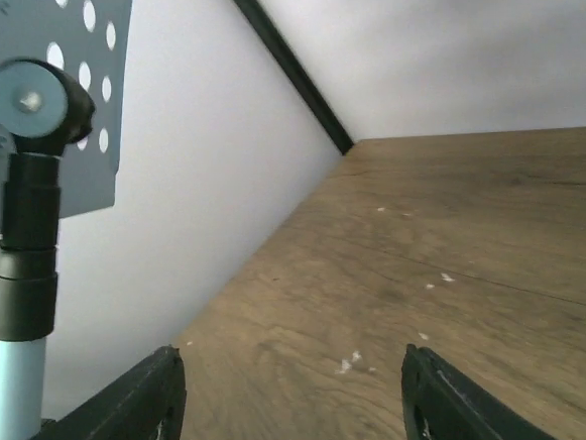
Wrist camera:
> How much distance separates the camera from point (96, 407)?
6.2 centimetres.
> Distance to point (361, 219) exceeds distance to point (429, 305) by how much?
19.0 centimetres farther.
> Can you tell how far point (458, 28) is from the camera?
About 46.9 centimetres from the camera.
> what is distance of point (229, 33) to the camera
71.3 centimetres or so.
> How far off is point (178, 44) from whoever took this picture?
About 67.4 centimetres from the camera.
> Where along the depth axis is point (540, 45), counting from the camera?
It's 41.7 centimetres away.
